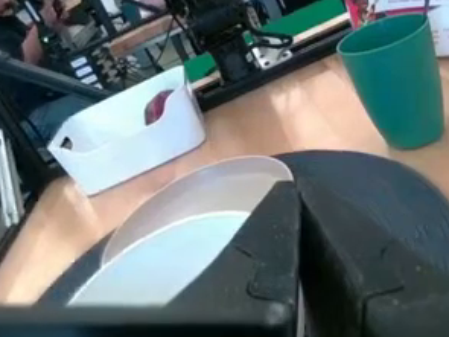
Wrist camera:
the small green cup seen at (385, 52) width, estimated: 69 millimeters.
